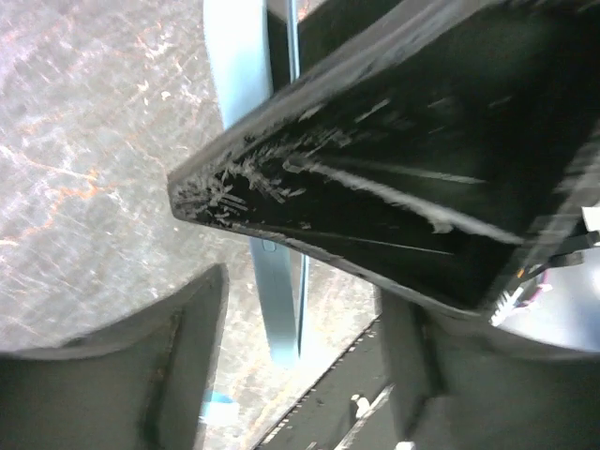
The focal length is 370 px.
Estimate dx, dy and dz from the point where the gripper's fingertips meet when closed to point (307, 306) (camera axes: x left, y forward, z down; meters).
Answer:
(-0.004, 0.259, 0.070)

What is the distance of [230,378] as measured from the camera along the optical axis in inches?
14.28

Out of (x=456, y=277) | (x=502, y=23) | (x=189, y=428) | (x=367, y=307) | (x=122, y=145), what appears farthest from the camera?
(x=367, y=307)

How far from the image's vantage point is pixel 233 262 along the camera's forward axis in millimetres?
391

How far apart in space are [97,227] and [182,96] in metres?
0.173

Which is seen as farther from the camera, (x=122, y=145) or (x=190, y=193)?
(x=122, y=145)

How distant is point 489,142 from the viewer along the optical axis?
0.062 m

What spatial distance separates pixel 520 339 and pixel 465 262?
0.020 m

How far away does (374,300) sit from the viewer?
438mm

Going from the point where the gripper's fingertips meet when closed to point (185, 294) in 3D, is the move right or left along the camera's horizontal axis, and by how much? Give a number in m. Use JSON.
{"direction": "left", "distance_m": 0.034}

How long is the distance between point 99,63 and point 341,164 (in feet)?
1.403

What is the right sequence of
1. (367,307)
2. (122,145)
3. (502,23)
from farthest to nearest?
(367,307)
(122,145)
(502,23)

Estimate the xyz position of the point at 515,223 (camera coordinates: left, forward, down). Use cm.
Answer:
(-3.7, 6.4, 0.0)

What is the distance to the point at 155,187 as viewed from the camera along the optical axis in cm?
38.1

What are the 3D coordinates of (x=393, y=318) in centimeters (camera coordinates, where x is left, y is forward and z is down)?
(-2.7, 11.3, 2.8)

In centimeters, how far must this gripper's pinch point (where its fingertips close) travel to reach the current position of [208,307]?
4.3

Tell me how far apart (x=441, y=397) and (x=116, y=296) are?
1.128ft

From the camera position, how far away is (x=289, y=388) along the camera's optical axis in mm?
380

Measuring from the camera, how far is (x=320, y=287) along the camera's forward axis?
418 millimetres

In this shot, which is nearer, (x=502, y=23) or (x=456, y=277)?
(x=502, y=23)

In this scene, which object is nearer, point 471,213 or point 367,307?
point 471,213

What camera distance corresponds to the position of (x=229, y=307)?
1.242ft

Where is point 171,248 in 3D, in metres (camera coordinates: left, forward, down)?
(0.137, 0.373, 0.023)

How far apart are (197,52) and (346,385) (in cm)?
42.2

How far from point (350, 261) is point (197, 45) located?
44.2cm

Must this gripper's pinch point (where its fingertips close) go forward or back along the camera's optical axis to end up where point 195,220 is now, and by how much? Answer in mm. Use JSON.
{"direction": "back", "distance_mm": 56}

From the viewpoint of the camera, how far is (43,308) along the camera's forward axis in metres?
0.323
